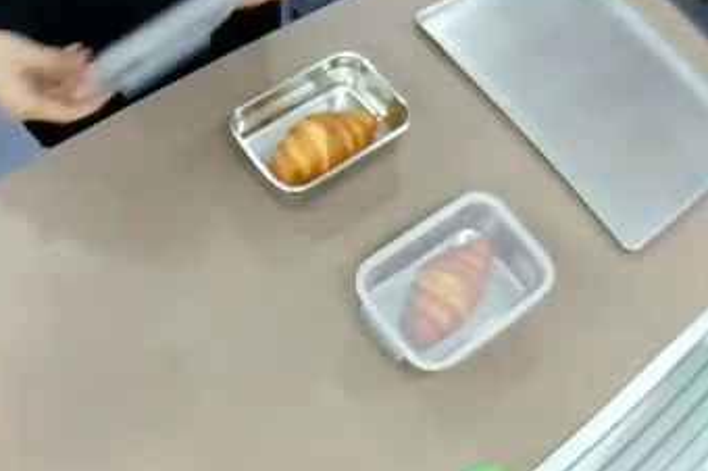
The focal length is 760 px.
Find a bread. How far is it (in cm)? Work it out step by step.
Pixel: (319, 142)
Edges: (308, 118), (336, 166)
Apparent size = sqrt((336 - 308)^2 + (166 - 118)^2) = 56 px
Real size: about 6.3 cm
Distance from the camera = focal length * real size / apparent size = 760 * 6.3 / 56 = 85.5 cm
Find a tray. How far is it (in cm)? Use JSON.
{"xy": [523, 267], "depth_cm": 76.7}
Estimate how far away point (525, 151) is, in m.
0.859
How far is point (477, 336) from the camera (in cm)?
71.2
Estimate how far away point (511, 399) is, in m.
0.746
